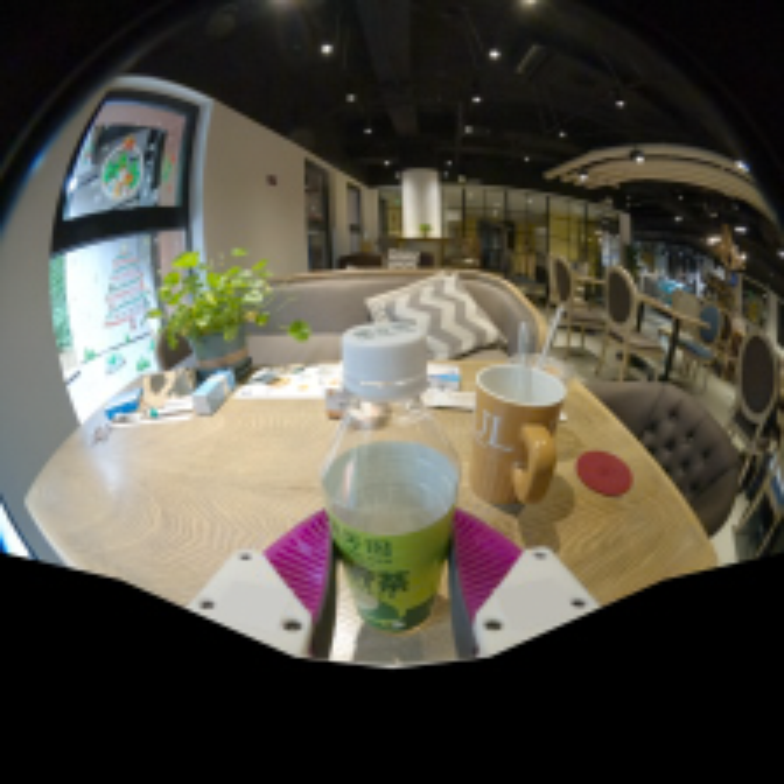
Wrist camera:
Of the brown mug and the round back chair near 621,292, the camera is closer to the brown mug.
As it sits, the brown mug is 128 millimeters tall.
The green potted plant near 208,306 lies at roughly 500 millimeters from the camera.
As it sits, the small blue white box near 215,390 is 39 millimeters tall.
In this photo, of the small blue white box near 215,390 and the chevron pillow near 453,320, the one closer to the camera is the small blue white box.
